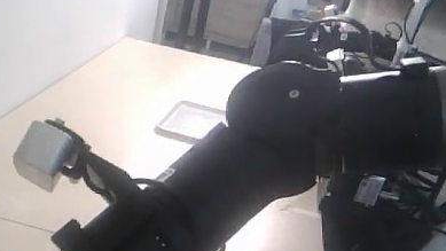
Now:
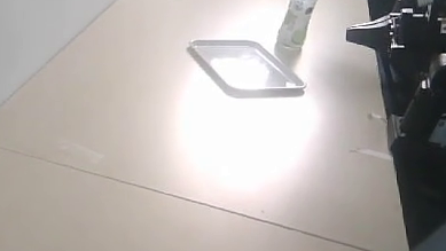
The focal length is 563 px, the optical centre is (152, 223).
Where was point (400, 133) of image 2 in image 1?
[327, 193]
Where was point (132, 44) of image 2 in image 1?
[82, 110]
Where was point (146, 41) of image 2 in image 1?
[96, 109]
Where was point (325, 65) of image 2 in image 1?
hidden
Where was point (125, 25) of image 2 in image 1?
[78, 94]
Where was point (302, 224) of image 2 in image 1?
out of view
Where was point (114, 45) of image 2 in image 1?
[64, 111]
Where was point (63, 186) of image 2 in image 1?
out of view
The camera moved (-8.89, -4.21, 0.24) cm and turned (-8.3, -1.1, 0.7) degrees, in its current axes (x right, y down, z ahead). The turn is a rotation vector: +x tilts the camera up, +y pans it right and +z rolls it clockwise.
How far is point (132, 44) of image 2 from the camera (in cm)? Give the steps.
Match in image 1: (82, 110)
Lens distortion: small
With the camera's turn undone = (82, 110) rotated by (8.3, 1.1, -0.7) degrees = (88, 23)
Disparity in x = 88 - 132 = -44 px
Pixels from centre = 88 - 152 = -64 px
Depth = (focal length · move right - pixels from centre · move ahead) / disparity = (563 · (-8.89) - (-64) · 0.24) / (-44) = (-5005.07 - (-15.36)) / (-44) = -4989.71 / (-44) = 113.4 cm
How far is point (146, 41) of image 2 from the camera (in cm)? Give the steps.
Match in image 1: (96, 109)
Lens distortion: small
With the camera's turn undone = (96, 109) rotated by (8.3, 1.1, -0.7) degrees = (103, 22)
Disparity in x = 103 - 146 = -43 px
Pixels from centre = 103 - 152 = -49 px
Depth = (focal length · move right - pixels from centre · move ahead) / disparity = (563 · (-8.89) - (-49) · 0.24) / (-43) = (-5005.07 - (-11.76)) / (-43) = -4993.31 / (-43) = 116.1 cm
